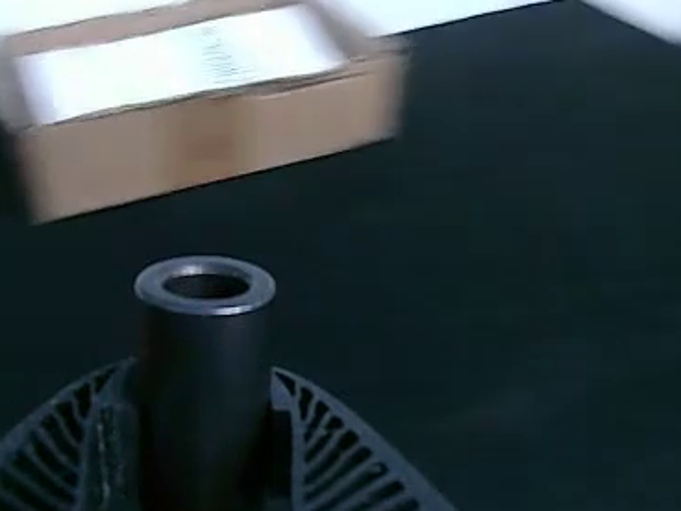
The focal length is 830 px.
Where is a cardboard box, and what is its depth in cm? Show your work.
Position in the image: (130, 152)
Endpoints: (6, 131), (400, 53)
Apparent span = sqrt((400 - 6)^2 + (131 - 53)^2) = 402 px
Physical span ≈ 19.1 cm
Distance from the camera = focal length * physical span / apparent span = 830 * 19.1 / 402 = 39.4 cm
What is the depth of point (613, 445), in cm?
28.9
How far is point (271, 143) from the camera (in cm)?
41.6
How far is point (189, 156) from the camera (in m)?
0.40
